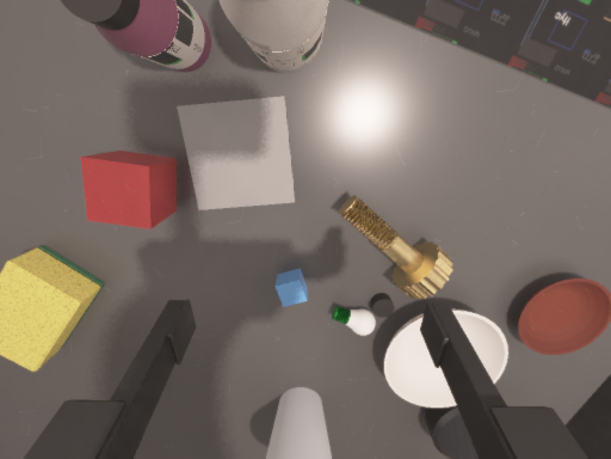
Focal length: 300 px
the bowl at (419, 369) depth value	0.313 meters.
the cap at (382, 305) depth estimate	0.282 meters.
the tile at (239, 152) vs the bulb at (355, 319) farther	The bulb.
more remote of the bolt at (415, 265) and the spot at (303, 360)	The spot at (303, 360).
front-most of the block at (129, 188), the cube at (291, 287)	The block.
distant one of the spot at (553, 289), the bottle at (150, 29)	The spot at (553, 289).
